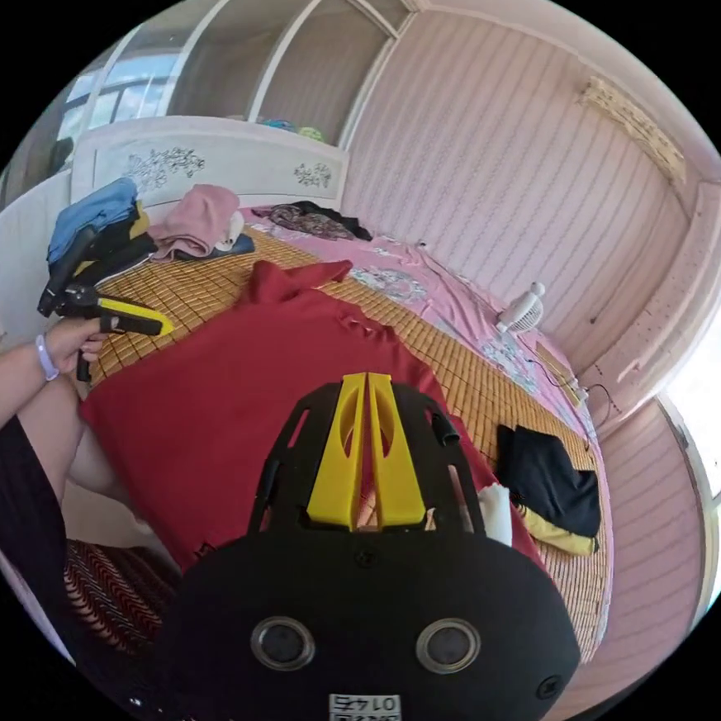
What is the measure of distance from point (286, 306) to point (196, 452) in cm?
36.7

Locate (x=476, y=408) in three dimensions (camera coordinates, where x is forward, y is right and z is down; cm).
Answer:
(53.1, 29.4, 11.8)

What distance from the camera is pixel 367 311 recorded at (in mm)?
679

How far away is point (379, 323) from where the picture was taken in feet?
2.068

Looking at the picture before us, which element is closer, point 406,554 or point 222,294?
point 406,554

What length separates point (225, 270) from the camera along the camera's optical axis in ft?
1.966

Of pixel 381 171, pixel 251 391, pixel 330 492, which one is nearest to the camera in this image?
pixel 330 492

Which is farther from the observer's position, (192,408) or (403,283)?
(403,283)

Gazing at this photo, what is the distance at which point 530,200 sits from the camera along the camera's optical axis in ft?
3.633

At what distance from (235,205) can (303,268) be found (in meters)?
0.388

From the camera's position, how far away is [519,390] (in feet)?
2.207

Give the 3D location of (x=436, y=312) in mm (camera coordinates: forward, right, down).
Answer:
(856, 291, -187)

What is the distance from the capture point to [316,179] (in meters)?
1.377

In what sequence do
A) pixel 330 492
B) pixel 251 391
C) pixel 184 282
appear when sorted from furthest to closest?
pixel 184 282 → pixel 251 391 → pixel 330 492

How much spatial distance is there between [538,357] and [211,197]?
160.3cm

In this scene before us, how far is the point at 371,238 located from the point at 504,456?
1.392m

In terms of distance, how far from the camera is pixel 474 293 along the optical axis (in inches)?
50.90

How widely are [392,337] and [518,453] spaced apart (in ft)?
1.348

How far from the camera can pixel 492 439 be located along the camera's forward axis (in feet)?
1.542

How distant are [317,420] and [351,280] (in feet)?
2.606

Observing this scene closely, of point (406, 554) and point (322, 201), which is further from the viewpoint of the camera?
point (322, 201)

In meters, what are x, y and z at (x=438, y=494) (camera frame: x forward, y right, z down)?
(0.059, 0.023, 0.039)

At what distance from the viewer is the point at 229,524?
7.55 inches
